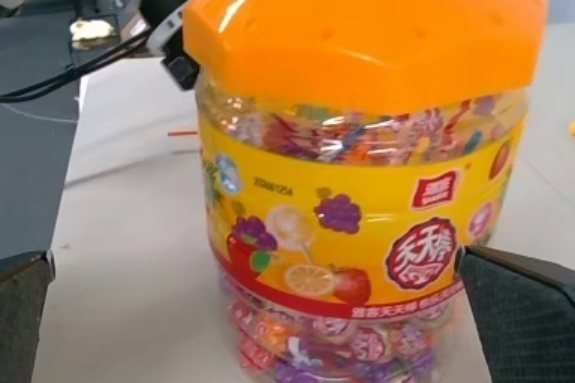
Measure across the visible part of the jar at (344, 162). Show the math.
Actual size ≈ 13.3 cm
Edges: (200, 133), (504, 195)
Size in pixels = √((504 − 200)² + (195 − 133)²) = 310 px
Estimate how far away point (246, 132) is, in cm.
23.1
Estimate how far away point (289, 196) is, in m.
0.232
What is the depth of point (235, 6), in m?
0.218
